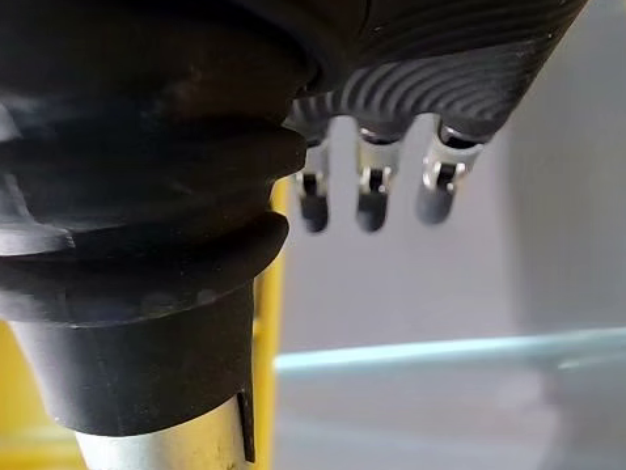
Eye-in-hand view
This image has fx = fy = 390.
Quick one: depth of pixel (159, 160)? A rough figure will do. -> It's roughly 65 mm from the lens.
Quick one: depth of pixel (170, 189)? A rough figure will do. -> It's roughly 67 mm from the lens.
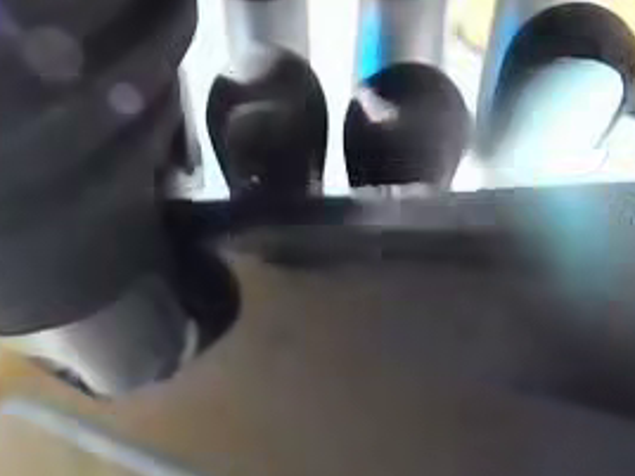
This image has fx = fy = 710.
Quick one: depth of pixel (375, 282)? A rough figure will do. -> It's roughly 98 mm from the lens.
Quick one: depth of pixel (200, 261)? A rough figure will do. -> It's roughly 105 mm from the lens.
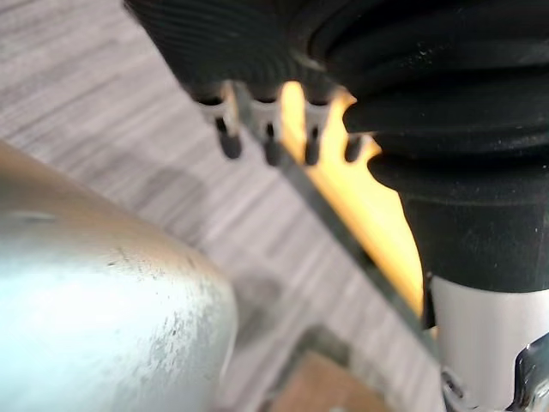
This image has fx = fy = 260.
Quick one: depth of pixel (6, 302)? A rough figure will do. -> It's roughly 76 mm from the lens.
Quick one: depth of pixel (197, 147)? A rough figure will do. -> It's roughly 566 mm from the lens.
